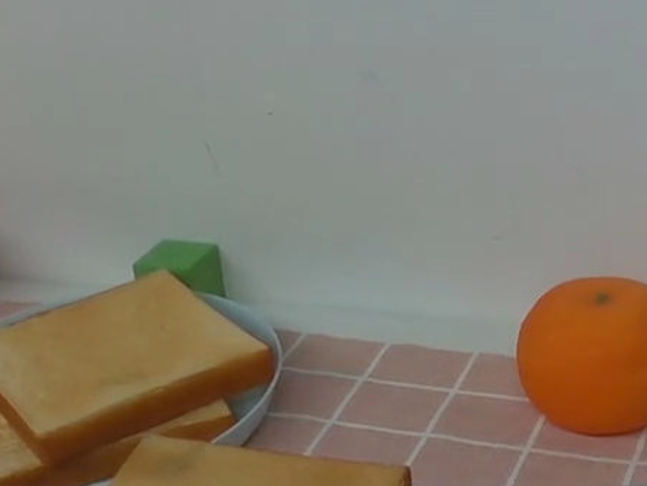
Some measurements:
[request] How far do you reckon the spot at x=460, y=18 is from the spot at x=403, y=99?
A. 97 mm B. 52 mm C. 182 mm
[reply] B
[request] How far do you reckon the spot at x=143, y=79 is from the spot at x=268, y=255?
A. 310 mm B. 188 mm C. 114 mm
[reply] C
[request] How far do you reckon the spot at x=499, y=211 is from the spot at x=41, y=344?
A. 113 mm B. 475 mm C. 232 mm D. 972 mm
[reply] C
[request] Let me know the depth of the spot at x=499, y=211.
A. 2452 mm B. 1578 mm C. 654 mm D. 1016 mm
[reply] C
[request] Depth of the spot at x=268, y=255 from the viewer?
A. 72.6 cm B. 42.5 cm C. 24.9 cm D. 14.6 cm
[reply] A
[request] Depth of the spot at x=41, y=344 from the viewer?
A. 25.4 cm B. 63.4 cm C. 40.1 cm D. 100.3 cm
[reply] B
